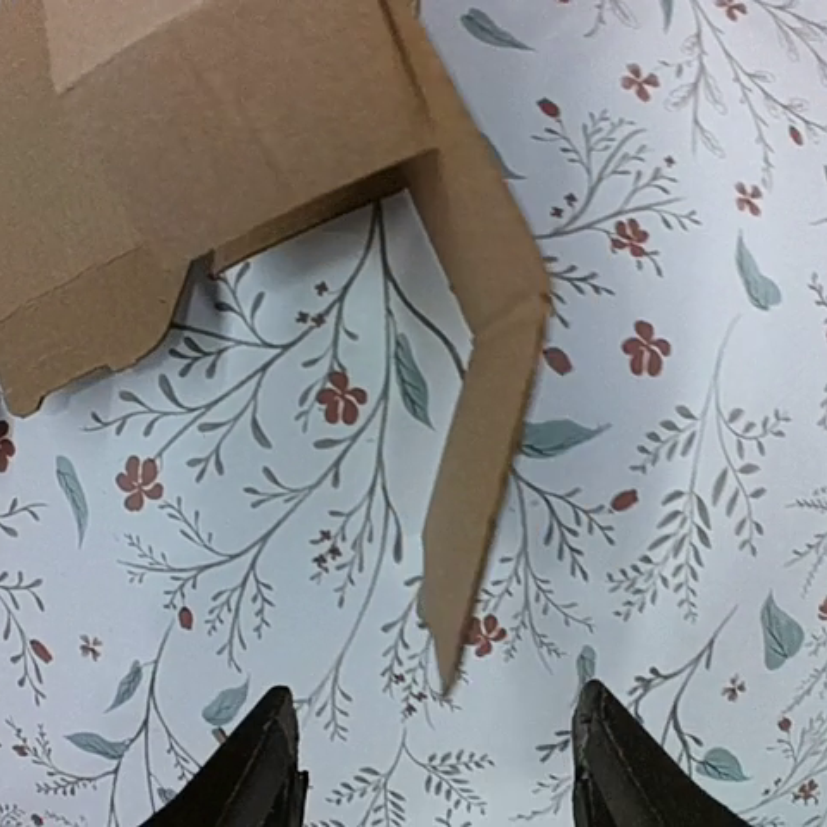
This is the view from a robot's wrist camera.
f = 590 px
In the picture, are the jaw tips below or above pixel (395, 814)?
above
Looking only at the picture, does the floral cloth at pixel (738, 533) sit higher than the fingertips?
yes
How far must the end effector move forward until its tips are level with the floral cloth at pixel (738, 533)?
8.3 centimetres
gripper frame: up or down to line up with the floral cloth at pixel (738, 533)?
down
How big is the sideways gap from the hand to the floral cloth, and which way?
right: 10.6 centimetres
